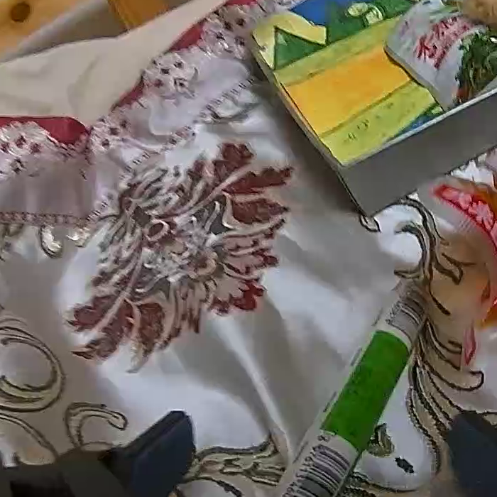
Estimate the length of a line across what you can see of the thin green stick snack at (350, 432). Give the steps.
Actual size ≈ 1.7 cm
Endpoints: (320, 416), (368, 443)
Size in pixels = √((368 - 320)² + (443 - 416)²) = 55 px
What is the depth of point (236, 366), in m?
0.206
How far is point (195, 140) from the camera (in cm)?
36.8
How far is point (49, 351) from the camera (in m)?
0.238
